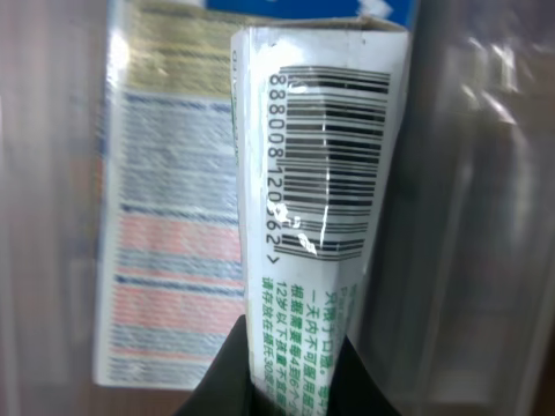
What distance is the spot at [446, 232] from the camera at?
0.175 m.
camera to the spot at [524, 154] distance pls
0.168 m.
Find the distance between the spot at [30, 140] and the camera.
0.160 m.
Which of the spot at [498, 321] and the spot at [523, 31] is at the greater distance from the camera?
The spot at [498, 321].
How far is the spot at [465, 262] from where the picture was taken?
0.178 m.
